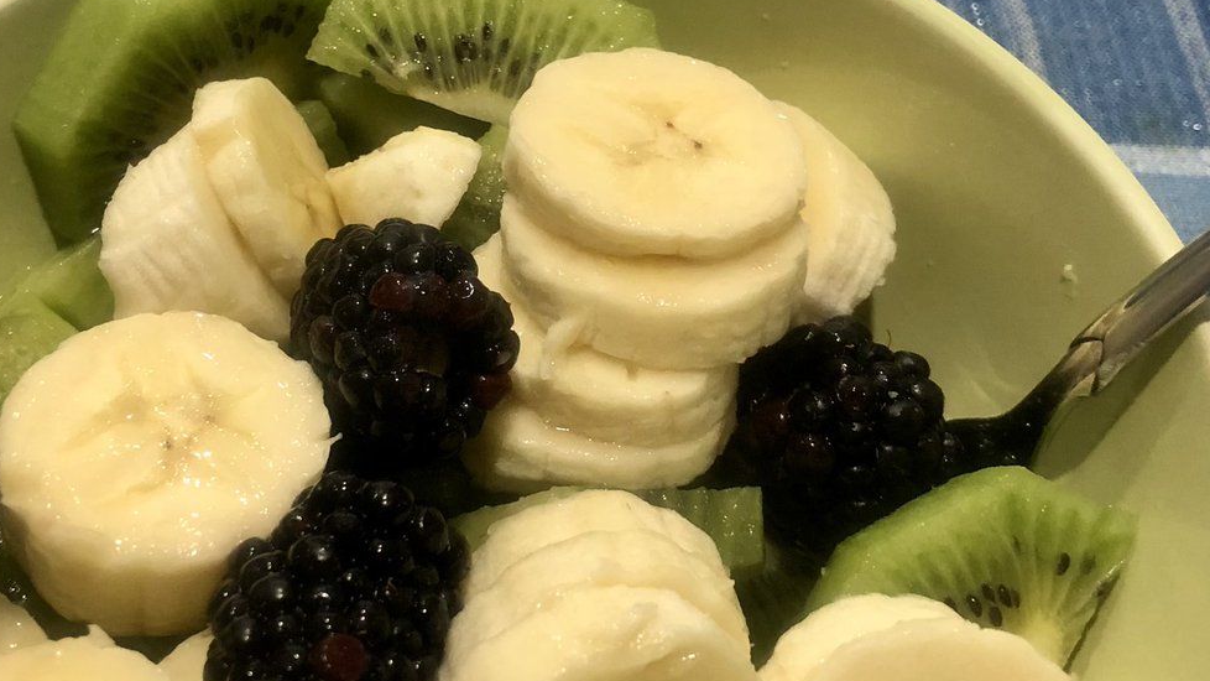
depth at the stack of banana slice at pixel 658,261: 19 centimeters.
estimated depth of the blackberry at pixel 329,643: 17 centimeters.
direct distance the kiwi slice at pixel 470,26–pixel 934,674: 9 centimeters.
sensor-to-pixel 496,35 distance: 21 centimeters.
